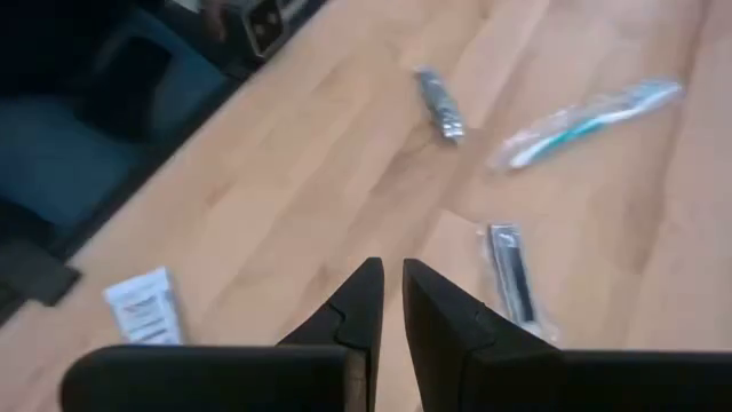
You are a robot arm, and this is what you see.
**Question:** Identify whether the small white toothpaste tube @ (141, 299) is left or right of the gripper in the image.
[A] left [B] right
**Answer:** A

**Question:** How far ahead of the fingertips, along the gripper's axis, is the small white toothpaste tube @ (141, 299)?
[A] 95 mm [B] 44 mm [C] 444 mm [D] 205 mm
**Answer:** A

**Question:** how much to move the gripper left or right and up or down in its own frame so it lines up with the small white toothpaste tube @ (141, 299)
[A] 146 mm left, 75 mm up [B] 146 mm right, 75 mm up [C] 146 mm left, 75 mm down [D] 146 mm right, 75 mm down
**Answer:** C

